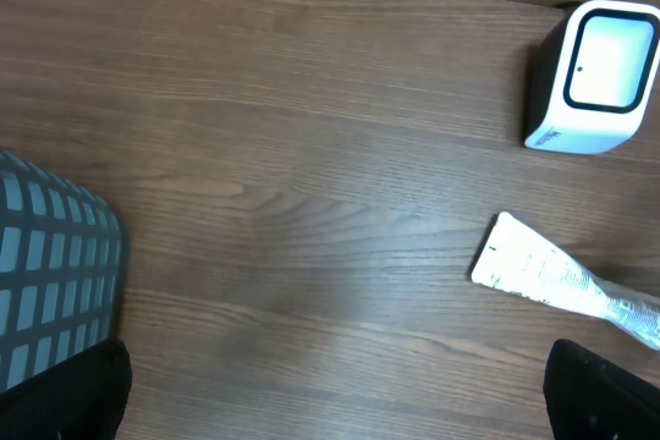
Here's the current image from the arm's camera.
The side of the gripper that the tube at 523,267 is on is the right.
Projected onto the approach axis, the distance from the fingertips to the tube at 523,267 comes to 27.8 cm.
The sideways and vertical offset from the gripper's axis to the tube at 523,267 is 19.9 cm right and 15.0 cm down.
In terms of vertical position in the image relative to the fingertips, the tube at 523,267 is further up.
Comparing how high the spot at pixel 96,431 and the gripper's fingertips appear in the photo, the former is lower.
